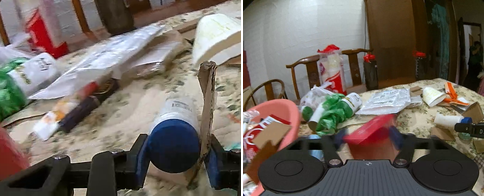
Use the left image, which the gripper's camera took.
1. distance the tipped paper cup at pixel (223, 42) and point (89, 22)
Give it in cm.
approx 121.8 cm
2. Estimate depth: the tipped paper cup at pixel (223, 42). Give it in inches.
It's 11.1 in away.
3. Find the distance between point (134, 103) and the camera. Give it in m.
I'd estimate 0.307 m.
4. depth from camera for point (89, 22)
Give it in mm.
That's 1409 mm.
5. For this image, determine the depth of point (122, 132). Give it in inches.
It's roughly 10.7 in from the lens.
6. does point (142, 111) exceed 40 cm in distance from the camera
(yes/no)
no
